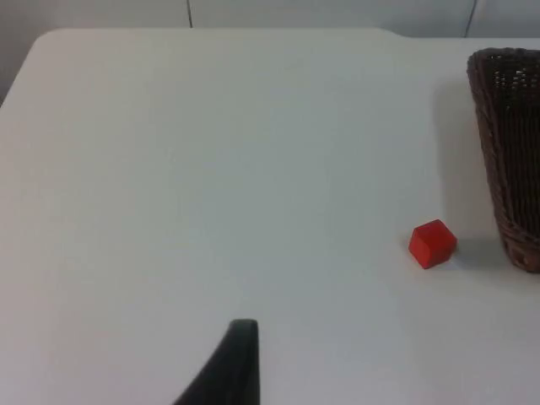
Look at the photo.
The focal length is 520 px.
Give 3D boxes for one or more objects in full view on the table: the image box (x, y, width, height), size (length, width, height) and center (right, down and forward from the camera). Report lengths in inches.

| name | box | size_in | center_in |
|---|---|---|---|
| red cube | [408, 219, 49, 50] | [1.2, 1.2, 1.2] | [5.8, 1.6, 18.7] |

